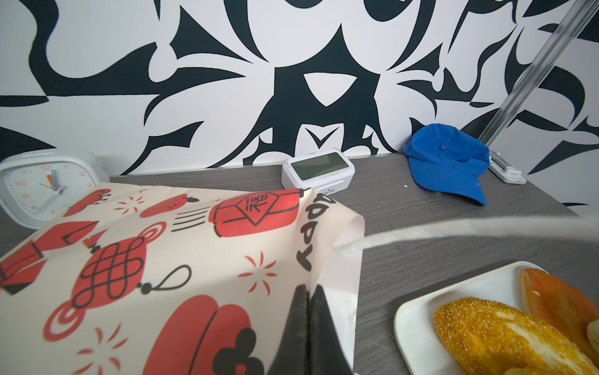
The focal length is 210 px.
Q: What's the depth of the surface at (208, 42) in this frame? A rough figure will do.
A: 13 in
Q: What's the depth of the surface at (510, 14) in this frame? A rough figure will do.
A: 18 in
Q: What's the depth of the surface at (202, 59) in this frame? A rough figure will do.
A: 13 in
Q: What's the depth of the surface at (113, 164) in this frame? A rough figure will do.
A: 15 in
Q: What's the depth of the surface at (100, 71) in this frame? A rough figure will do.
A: 12 in
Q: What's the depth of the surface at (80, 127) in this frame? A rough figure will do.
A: 13 in
